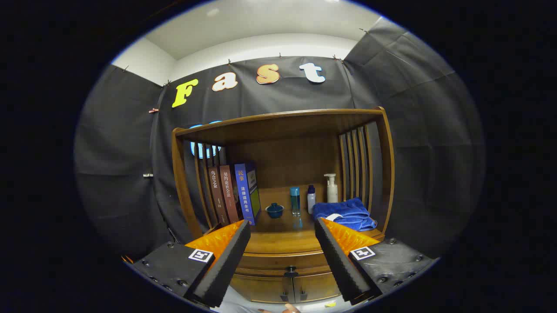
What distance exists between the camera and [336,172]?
2.156 ft

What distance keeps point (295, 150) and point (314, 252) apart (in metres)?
0.499

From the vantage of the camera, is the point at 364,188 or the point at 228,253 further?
the point at 364,188

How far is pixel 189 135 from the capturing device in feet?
1.196

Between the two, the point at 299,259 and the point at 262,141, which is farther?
the point at 262,141

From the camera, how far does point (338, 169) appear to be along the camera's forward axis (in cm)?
65.6

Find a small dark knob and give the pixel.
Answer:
(290, 271)

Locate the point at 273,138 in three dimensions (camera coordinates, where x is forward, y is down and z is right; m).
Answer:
(0.627, -0.119, -0.038)

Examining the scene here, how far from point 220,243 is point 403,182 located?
103.8cm

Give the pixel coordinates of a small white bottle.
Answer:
(310,199)

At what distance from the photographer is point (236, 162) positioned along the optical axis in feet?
2.215

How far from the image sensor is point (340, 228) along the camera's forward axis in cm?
10.8

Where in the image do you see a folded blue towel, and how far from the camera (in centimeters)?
(345, 214), 37.7 centimeters

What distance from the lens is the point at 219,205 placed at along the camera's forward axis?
48.7 cm

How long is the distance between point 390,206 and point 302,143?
488 millimetres

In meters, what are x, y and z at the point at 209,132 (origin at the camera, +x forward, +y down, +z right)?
(0.378, -0.102, -0.212)

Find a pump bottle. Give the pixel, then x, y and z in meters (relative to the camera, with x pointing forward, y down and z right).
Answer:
(331, 188), at (0.573, 0.126, 0.214)

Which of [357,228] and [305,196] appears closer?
[357,228]

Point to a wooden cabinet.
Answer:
[283, 131]

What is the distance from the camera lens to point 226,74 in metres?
0.862

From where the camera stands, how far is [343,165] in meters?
0.633

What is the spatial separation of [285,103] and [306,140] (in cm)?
43.7

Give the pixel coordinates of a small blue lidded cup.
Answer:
[274,210]
